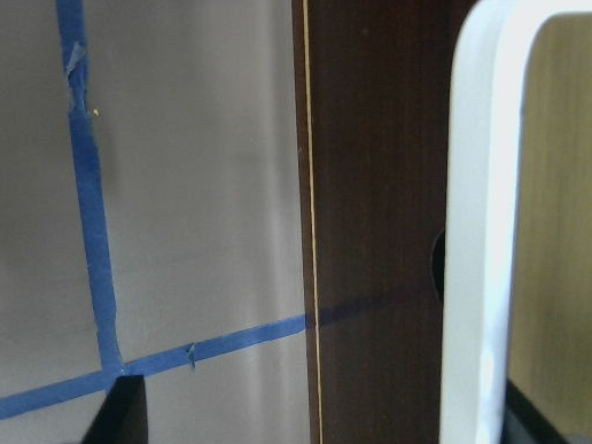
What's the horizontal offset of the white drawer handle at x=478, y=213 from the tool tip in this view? For the white drawer handle at x=478, y=213: 3.5 centimeters to the right.
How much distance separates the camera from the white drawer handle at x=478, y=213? Maybe 11.6 centimeters.
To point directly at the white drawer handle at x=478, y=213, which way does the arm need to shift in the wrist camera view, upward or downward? Up, toward the white drawer handle at x=478, y=213.
